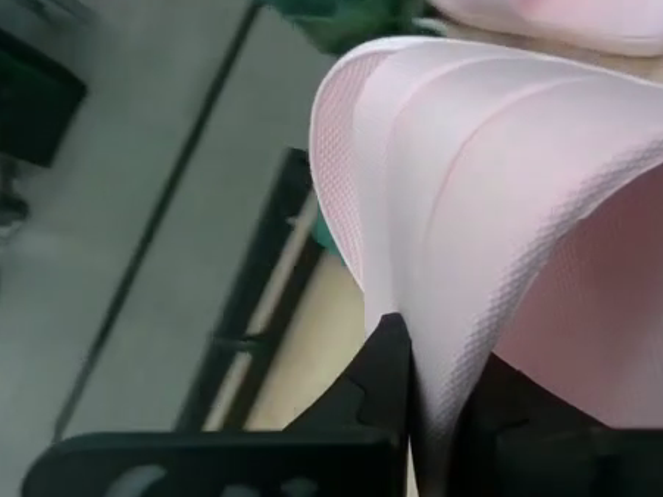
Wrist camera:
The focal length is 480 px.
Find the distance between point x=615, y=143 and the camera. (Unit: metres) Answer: 0.065 m
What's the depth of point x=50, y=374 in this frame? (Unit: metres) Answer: 2.035 m
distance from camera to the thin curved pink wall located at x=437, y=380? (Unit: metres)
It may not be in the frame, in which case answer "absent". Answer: 0.077 m
